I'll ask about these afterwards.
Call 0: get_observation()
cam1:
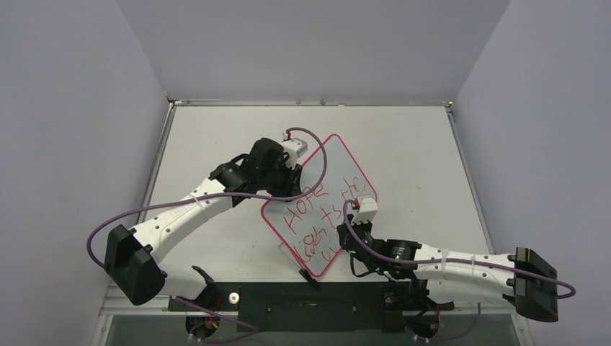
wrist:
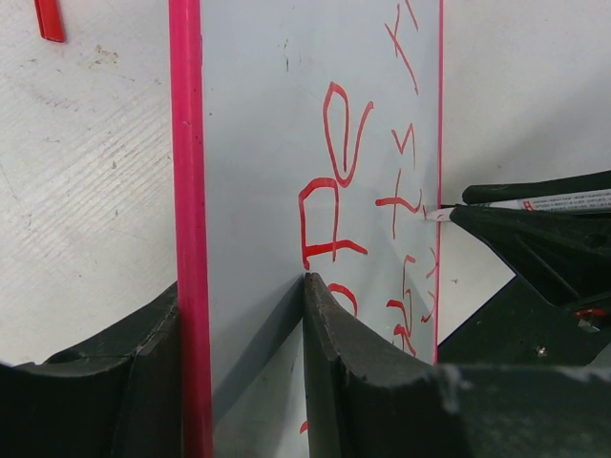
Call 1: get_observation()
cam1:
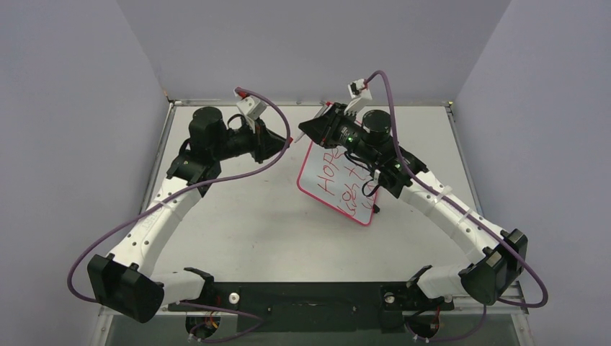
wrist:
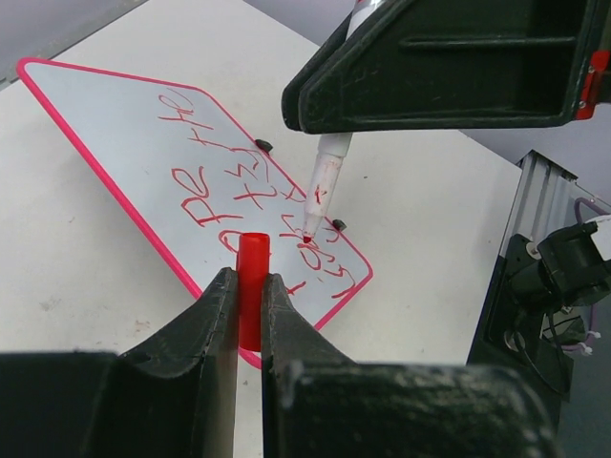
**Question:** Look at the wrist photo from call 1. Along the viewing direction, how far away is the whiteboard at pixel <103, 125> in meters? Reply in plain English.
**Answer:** Estimated at 0.353 metres.

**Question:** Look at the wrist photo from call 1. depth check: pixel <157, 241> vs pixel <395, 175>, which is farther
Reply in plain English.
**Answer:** Pixel <395, 175>, I'd say.

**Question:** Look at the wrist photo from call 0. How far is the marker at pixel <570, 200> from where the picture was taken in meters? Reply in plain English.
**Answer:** The marker at pixel <570, 200> sits about 0.223 metres away.

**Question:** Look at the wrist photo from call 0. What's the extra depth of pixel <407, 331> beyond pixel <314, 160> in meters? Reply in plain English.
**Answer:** That's about 0.121 metres.

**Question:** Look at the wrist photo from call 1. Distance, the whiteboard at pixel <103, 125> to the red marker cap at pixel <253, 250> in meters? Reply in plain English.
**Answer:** Around 0.286 metres, point to point.

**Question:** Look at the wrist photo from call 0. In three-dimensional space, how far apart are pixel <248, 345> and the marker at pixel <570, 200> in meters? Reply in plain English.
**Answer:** Around 0.191 metres.

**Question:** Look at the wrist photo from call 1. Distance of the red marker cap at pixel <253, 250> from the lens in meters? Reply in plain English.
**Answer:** Close to 0.140 metres.

